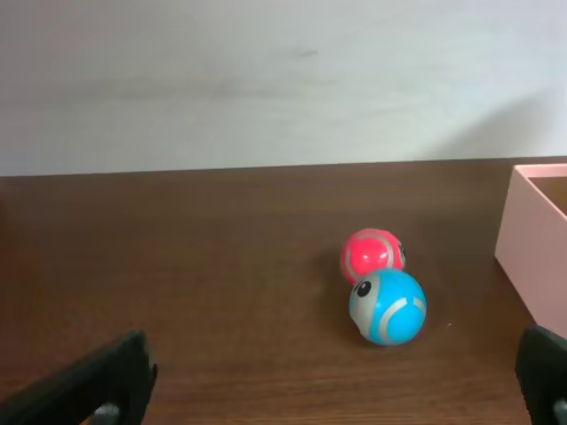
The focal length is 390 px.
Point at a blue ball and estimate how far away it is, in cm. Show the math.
Location: (389, 302)
Opposite edges: (388, 269), (388, 345)
Size in the image = 345 − 269 = 76 px
True size ≈ 5.5 cm
Depth = focal length × true size ÷ size in the image = 390 × 5.5 ÷ 76 = 28.2 cm
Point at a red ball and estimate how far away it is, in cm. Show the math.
Location: (373, 253)
Opposite edges: (342, 262), (400, 244)
Size in the image = √((400 − 342)² + (262 − 244)²) = 61 px
True size ≈ 5.4 cm
Depth = focal length × true size ÷ size in the image = 390 × 5.4 ÷ 61 = 34.5 cm
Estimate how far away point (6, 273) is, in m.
0.40
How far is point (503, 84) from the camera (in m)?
0.57
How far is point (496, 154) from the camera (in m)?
0.63
